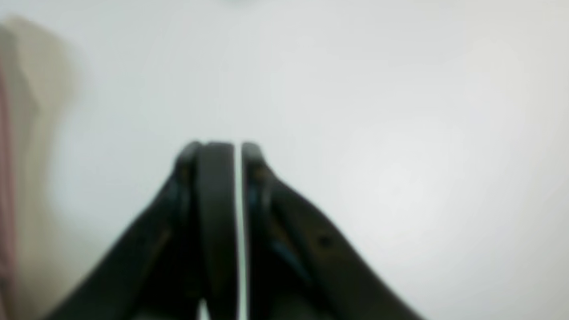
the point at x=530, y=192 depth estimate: 256 millimeters
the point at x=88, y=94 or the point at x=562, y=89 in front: The point at x=88, y=94
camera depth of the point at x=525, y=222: 249 millimeters
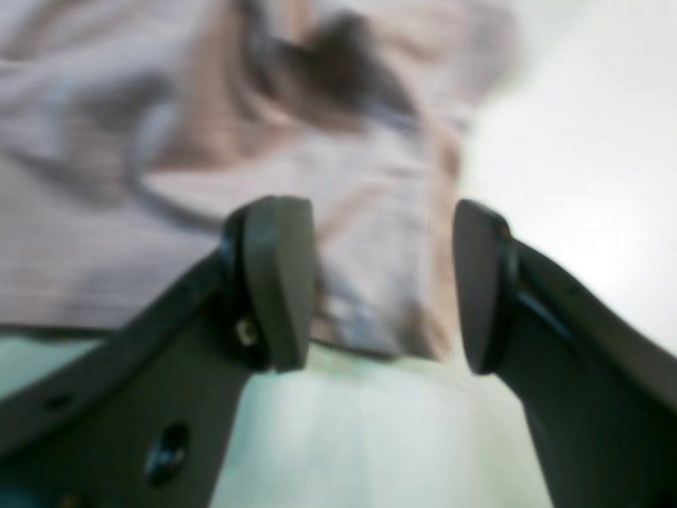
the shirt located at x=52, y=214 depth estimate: 191 millimeters
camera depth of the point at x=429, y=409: 181 millimeters
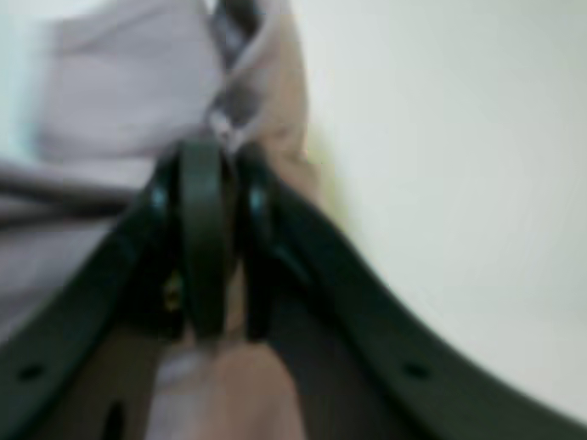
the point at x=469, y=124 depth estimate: 189 millimeters
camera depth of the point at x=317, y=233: 88 millimeters
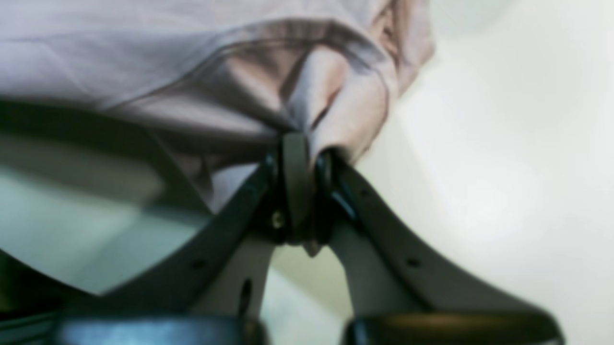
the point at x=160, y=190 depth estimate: 189 millimeters
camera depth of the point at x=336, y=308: 170 millimeters
